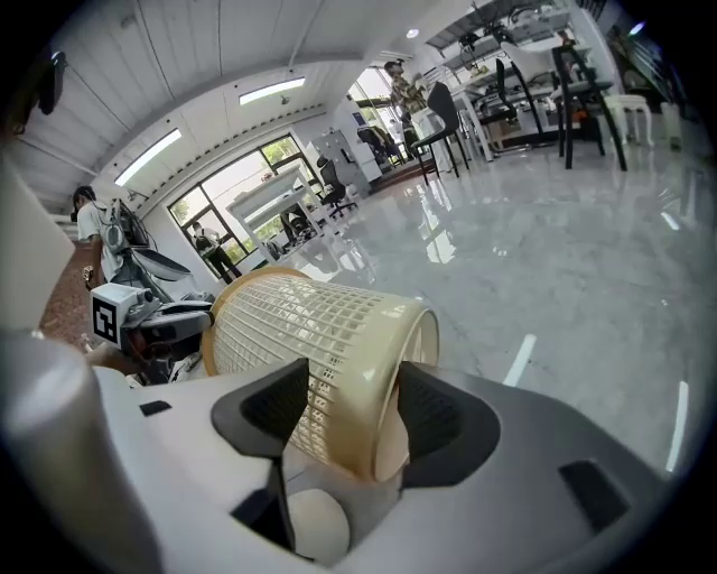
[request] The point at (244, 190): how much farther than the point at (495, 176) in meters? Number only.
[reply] 2.57
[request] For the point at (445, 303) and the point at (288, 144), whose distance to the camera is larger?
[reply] point at (288, 144)
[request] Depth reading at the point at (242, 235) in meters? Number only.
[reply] 3.59
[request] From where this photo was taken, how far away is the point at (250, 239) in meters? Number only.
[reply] 3.70
